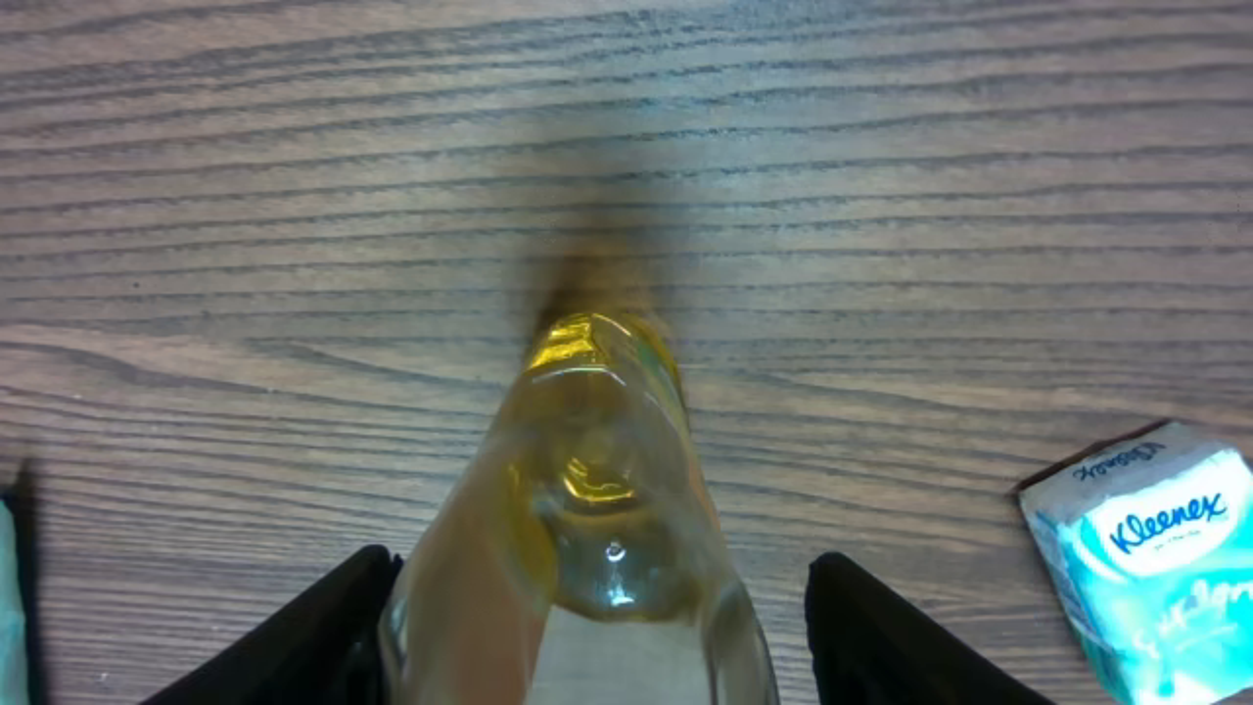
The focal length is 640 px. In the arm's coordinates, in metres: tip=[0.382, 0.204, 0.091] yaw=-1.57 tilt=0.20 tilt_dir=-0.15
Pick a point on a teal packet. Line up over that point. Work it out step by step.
Teal packet: pixel (1138, 516)
Going straight down, the gripper lands at: (611, 393)
Offset right in the image ≈ 0.142 m
Offset up in the image ≈ -0.026 m
Image right, in the arm's axes = (cos(yaw), sin(yaw)) = (cos(-1.57), sin(-1.57)) = (0.001, -1.000)
Image up, in the arm's axes = (-sin(yaw), cos(yaw)) = (1.000, 0.001)
Move = offset right × image right + offset up × image up = 0.142 × (0.001, -1.000) + (-0.026) × (1.000, 0.001) = (-0.026, -0.142) m
Goal = tip + move = (0.382, 0.204) + (-0.026, -0.142) = (0.356, 0.062) m
Length of the move = √((-0.026)² + (-0.142)²) = 0.144 m
Lined up to begin with (within 0.02 m)? 0.144 ≥ 0.02, so no
